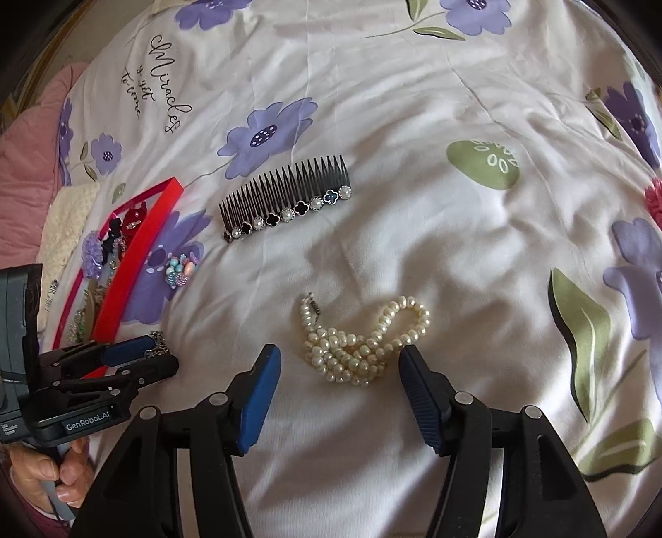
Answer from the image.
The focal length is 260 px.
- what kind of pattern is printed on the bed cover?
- purple flowers and green leaves
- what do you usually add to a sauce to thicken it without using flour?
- cornstarch mixed with cold water
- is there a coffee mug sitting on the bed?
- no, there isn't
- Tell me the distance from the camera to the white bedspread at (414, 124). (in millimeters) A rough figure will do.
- 217 mm.
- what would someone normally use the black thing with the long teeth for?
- it's a hair comb for holding hair in place and decorating it.
